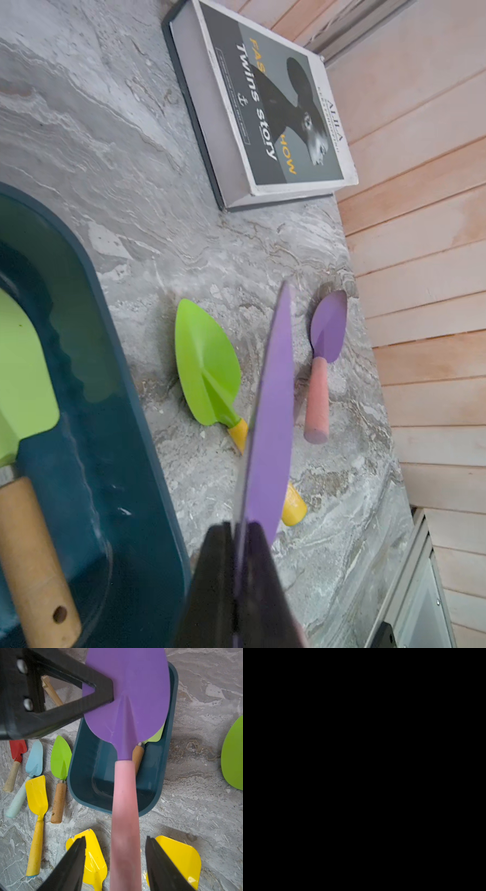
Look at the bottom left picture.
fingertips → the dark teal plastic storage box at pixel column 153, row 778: 0.171 metres
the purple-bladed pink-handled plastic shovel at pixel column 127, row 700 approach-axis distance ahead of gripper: 0.064 metres
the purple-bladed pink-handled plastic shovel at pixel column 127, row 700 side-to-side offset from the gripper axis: 0.008 metres right
